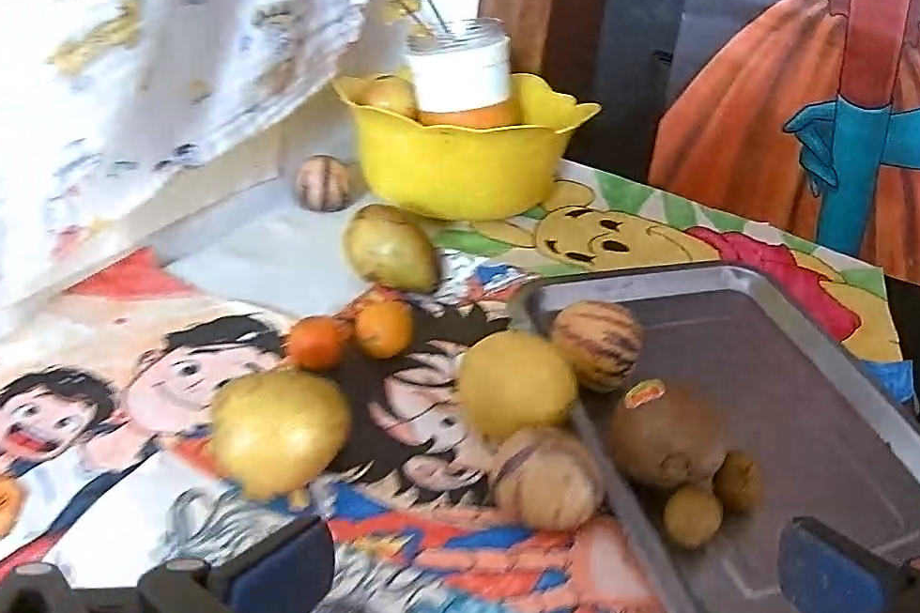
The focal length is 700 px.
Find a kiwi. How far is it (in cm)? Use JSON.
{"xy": [693, 513], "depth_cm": 30.3}
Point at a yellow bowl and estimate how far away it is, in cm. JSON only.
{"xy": [427, 170], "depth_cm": 51.0}
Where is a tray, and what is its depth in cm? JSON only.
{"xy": [839, 454], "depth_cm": 37.3}
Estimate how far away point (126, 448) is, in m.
0.30
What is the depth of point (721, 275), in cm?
50.5
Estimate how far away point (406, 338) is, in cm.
39.8
